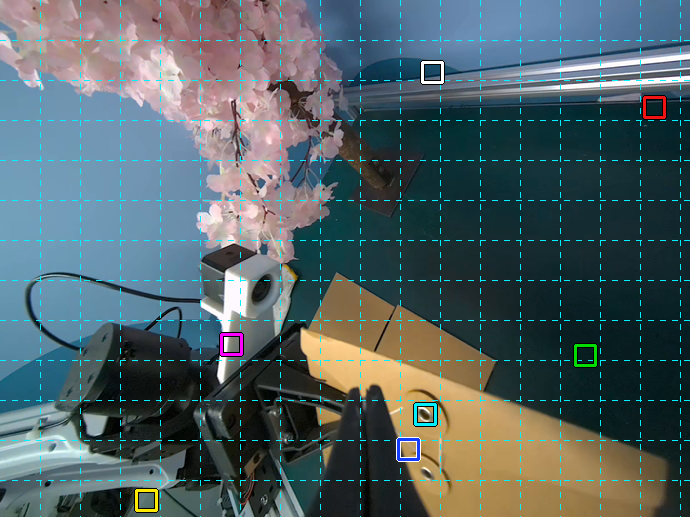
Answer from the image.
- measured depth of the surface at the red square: 35cm.
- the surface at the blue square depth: 17cm.
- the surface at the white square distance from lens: 56cm.
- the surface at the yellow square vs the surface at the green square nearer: The surface at the green square.
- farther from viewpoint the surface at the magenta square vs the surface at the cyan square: The surface at the magenta square.
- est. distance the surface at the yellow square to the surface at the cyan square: 96cm.
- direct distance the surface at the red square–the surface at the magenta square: 56cm.
